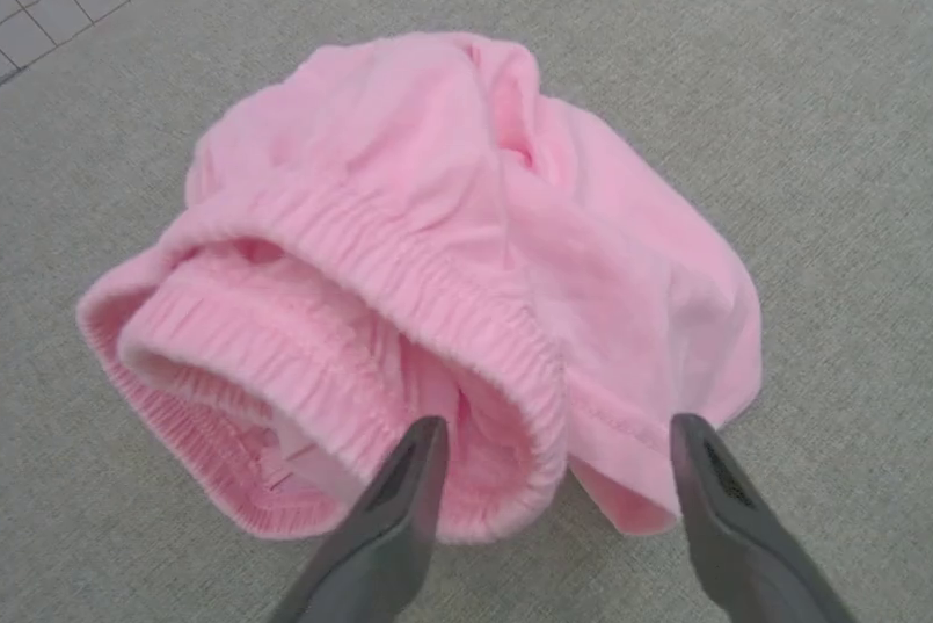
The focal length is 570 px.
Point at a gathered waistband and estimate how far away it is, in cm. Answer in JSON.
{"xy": [401, 284], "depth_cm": 10.0}
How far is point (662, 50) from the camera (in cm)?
24.5
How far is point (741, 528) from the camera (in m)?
0.080
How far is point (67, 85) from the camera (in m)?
0.251
